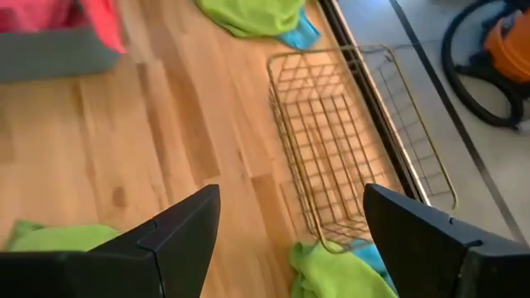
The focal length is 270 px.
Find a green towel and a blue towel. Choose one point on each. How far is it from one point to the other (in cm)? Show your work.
Green towel: at (252, 17), depth ≈ 53.2 cm
Blue towel: at (302, 36), depth ≈ 56.1 cm
Gap in the image plane ≈ 10.5 cm
Depth gap = 56.1 − 53.2 = 2.9 cm
Total distance = √(gap in the image plane² + depth gap²) = √(10.5² + 2.9²) = 10.9 cm
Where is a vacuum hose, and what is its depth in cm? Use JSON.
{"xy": [453, 69], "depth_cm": 186.1}
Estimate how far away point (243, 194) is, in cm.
44.1
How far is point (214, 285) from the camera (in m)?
0.39
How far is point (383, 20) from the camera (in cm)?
191.2
